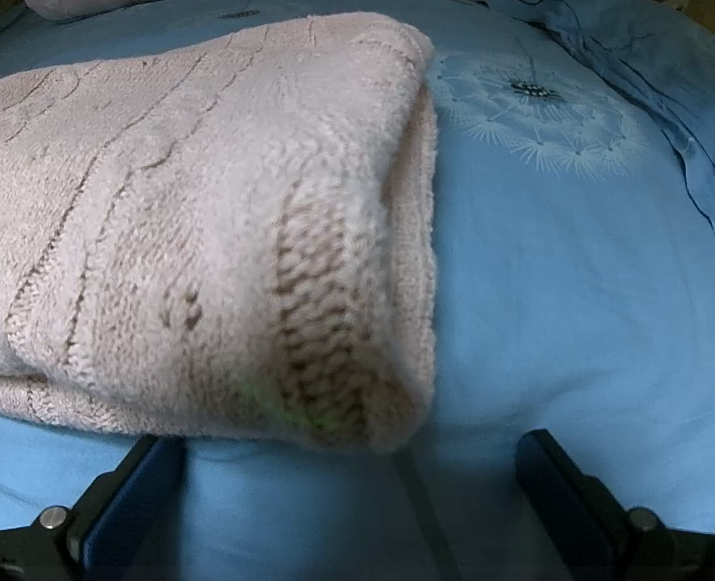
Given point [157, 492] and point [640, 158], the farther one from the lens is point [640, 158].
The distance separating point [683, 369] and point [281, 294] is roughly 16 centimetres.
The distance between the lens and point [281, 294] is 6 centimetres.
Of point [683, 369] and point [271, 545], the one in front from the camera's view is point [271, 545].
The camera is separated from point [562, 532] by 7 centimetres.
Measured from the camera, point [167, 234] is 7 centimetres away.
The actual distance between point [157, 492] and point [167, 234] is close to 6 centimetres.
